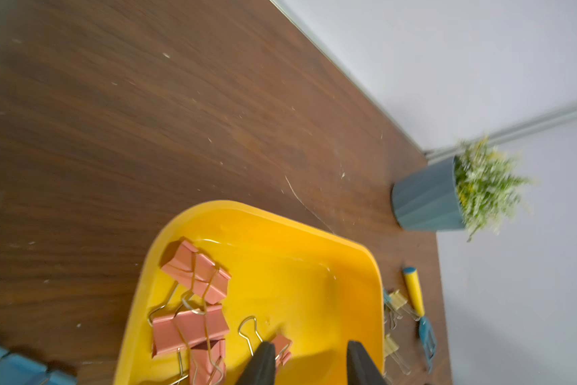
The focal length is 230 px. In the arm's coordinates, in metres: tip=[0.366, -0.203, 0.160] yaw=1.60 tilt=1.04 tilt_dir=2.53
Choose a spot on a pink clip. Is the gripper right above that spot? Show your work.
Pink clip: pixel (171, 326)
Spot straight below the gripper: (195, 321)
Offset right in the picture ≈ -0.015 m
Offset up in the picture ≈ -0.003 m
Picture right, in the arm's axes = (cos(yaw), sin(yaw)) = (cos(1.60), sin(1.60)) = (-0.029, 1.000)
Picture up, in the arm's axes = (-sin(yaw), cos(yaw)) = (-1.000, -0.029)
Move = offset right × picture right + offset up × picture up = -0.015 × (-0.029, 1.000) + (-0.003) × (-1.000, -0.029) = (0.003, -0.015) m
New position = tip + move = (0.366, -0.203) + (0.003, -0.015) = (0.369, -0.218) m
Distance to move = √(0.003² + (-0.015)²) = 0.015 m
Lined up (within 0.02 m)? 0.015 < 0.02, so yes
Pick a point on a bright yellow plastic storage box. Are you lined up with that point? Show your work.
Bright yellow plastic storage box: pixel (306, 281)
Spot straight below the gripper: (195, 321)
Offset right in the picture ≈ 0.128 m
Offset up in the picture ≈ 0.031 m
Picture right, in the arm's axes = (cos(yaw), sin(yaw)) = (cos(1.60), sin(1.60)) = (-0.029, 1.000)
Picture up, in the arm's axes = (-sin(yaw), cos(yaw)) = (-1.000, -0.029)
Move = offset right × picture right + offset up × picture up = 0.128 × (-0.029, 1.000) + 0.031 × (-1.000, -0.029) = (-0.035, 0.127) m
New position = tip + move = (0.366, -0.203) + (-0.035, 0.127) = (0.331, -0.076) m
Distance to move = √((-0.035)² + 0.127²) = 0.132 m
Lined up (within 0.02 m)? 0.132 ≥ 0.02, so no
